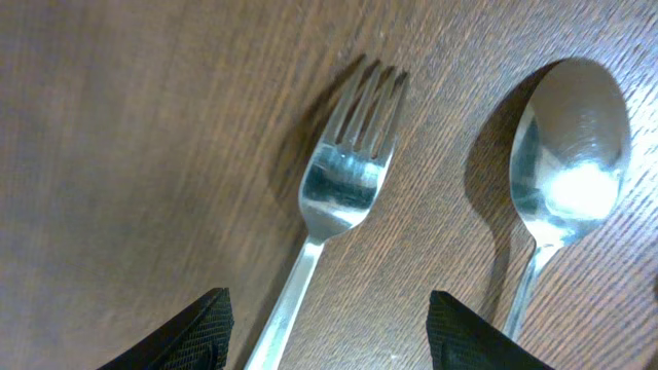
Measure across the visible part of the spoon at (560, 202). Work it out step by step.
True size: about 3.7 cm
Edge pixels: (511, 192), (610, 212)
Size in the image = sqrt((610 - 511)^2 + (212 - 192)^2) = 101 px
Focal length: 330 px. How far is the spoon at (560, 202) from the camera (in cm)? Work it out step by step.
Depth = focal length * true size / size in the image = 330 * 3.7 / 101 = 12.1 cm
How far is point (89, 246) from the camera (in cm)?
15.1
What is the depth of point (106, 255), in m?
0.152
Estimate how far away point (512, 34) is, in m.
0.115
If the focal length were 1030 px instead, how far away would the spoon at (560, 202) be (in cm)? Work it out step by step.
Depth = focal length * true size / size in the image = 1030 * 3.7 / 101 = 37.7 cm
